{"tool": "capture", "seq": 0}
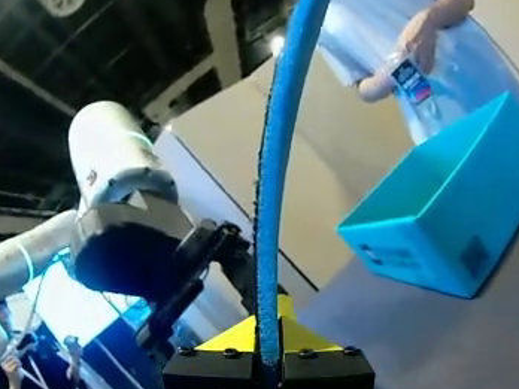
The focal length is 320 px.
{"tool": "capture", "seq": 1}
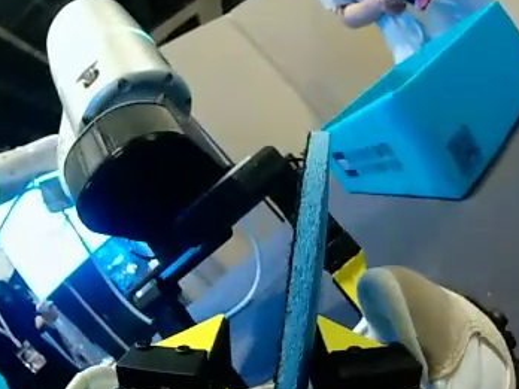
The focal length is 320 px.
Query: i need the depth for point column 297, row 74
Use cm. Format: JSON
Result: {"estimate_cm": 198.4}
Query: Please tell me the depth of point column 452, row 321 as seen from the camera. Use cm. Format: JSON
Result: {"estimate_cm": 8.3}
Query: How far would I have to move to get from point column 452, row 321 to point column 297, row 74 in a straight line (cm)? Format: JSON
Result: {"estimate_cm": 209.1}
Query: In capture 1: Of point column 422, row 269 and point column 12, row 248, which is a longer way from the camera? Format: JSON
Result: {"estimate": "point column 12, row 248"}
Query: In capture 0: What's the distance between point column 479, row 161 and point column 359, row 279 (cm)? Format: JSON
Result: {"estimate_cm": 44.5}
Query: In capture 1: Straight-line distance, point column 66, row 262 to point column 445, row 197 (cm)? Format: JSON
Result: {"estimate_cm": 184.9}
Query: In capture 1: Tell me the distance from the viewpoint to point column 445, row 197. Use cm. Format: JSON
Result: {"estimate_cm": 32.6}
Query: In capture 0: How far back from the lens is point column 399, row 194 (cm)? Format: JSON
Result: {"estimate_cm": 70.4}
